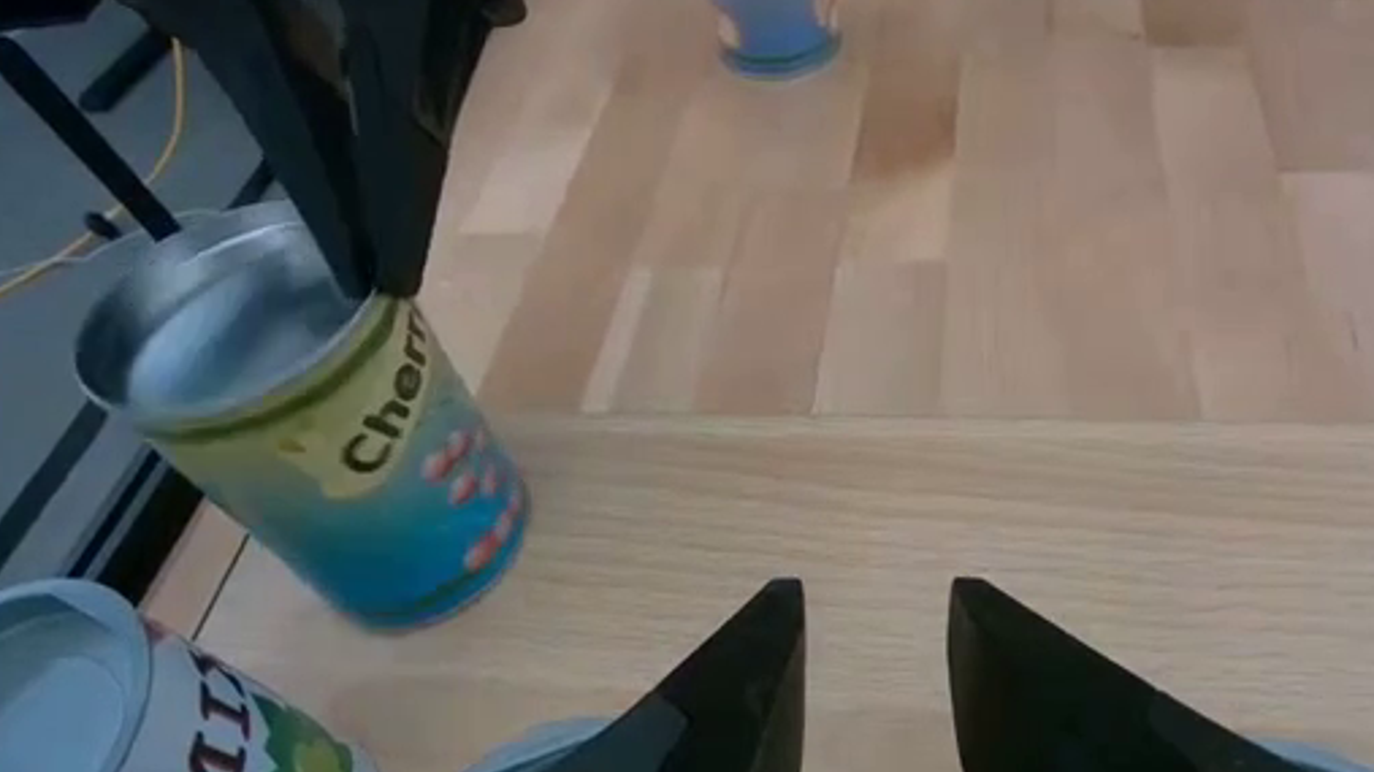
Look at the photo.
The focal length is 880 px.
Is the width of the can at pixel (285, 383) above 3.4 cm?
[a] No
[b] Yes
[b]
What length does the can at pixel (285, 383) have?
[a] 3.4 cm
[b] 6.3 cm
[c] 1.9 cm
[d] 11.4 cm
[d]
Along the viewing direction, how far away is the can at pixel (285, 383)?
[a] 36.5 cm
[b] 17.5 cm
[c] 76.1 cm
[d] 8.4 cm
[b]
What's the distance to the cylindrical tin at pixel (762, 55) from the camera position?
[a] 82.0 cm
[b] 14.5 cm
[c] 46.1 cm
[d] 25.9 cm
[c]
